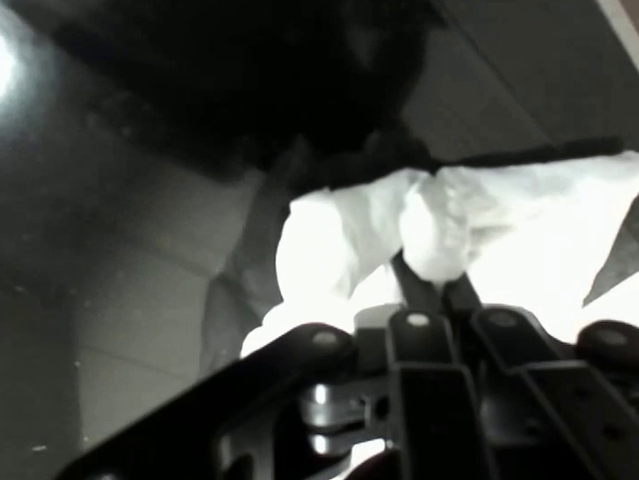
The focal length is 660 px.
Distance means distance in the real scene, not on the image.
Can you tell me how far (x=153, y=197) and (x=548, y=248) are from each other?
0.096m

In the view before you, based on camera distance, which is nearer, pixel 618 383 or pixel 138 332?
pixel 618 383

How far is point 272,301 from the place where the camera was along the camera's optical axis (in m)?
0.177

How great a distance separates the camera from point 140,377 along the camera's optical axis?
0.603ft

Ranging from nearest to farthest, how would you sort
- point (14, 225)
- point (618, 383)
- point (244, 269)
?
point (618, 383)
point (14, 225)
point (244, 269)

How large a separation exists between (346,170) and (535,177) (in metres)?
0.047

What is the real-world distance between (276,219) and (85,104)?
0.172ft

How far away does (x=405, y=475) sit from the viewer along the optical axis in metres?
0.079

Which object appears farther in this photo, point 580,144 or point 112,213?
point 580,144

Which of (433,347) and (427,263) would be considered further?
(427,263)

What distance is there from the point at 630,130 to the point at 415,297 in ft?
0.254

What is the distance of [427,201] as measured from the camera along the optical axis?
0.493 feet

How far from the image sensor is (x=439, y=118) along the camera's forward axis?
0.495 ft

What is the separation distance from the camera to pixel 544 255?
0.167 meters

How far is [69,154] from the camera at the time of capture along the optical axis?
0.424 feet

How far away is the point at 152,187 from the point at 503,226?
8.2 cm

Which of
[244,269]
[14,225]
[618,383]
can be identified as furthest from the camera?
[244,269]

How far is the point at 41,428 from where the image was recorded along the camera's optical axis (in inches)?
7.31

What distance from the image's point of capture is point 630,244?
207mm

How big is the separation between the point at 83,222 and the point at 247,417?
0.066 metres

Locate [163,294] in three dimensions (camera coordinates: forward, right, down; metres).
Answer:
(0.164, -0.039, 0.014)

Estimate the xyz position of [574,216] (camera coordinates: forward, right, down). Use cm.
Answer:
(16.2, 6.2, -0.6)

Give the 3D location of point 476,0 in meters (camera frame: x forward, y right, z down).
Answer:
(0.132, 0.031, -0.048)
